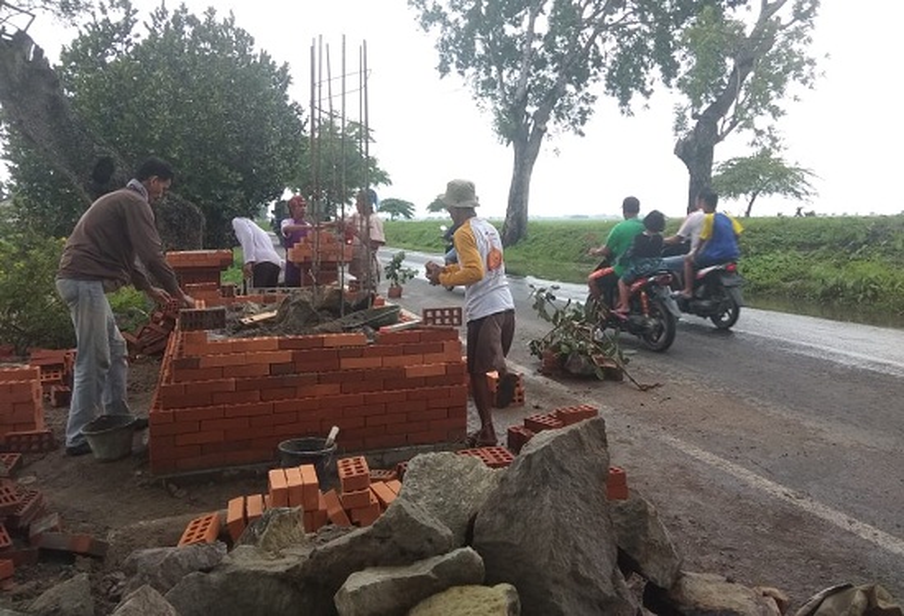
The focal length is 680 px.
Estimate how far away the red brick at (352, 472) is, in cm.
313.1
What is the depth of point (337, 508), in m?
3.035
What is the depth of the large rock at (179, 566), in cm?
248.6
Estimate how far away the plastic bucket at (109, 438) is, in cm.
425.8
